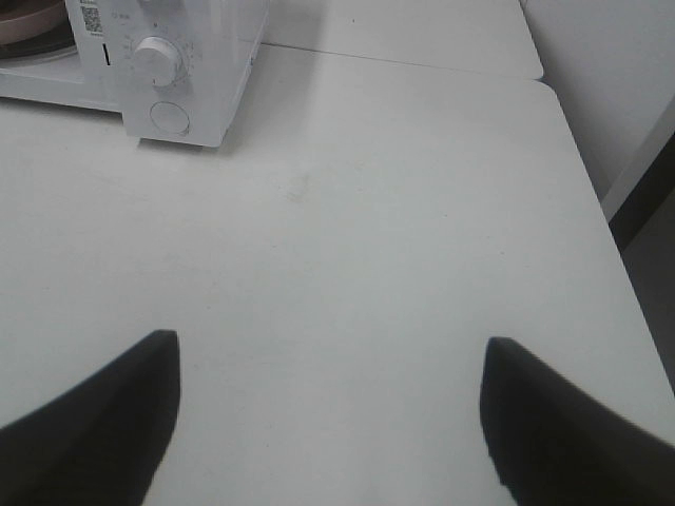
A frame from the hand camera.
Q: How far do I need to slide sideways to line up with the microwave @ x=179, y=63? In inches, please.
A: Left 5.0 inches
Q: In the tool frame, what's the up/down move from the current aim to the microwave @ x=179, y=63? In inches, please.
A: Up 1.8 inches
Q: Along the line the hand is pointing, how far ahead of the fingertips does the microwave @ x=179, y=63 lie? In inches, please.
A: 14.7 inches
